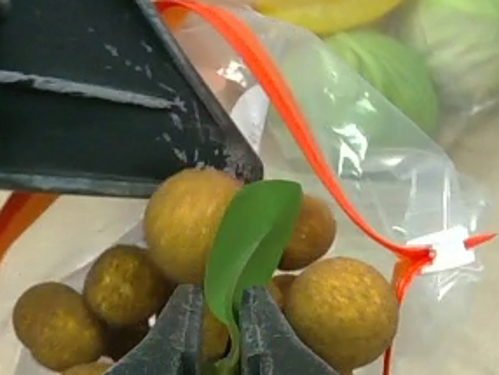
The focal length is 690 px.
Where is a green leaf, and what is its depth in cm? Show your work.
Pixel: (257, 227)
Opposite edges: (212, 252), (270, 276)
Span in pixels = sqrt((270 - 212)^2 + (276 - 252)^2) = 63 px
True span: about 1.5 cm
Distance = focal length * true span / span in pixels = 690 * 1.5 / 63 = 16.4 cm
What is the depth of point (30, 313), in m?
0.179
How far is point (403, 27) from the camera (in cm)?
42.2
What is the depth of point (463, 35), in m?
0.416
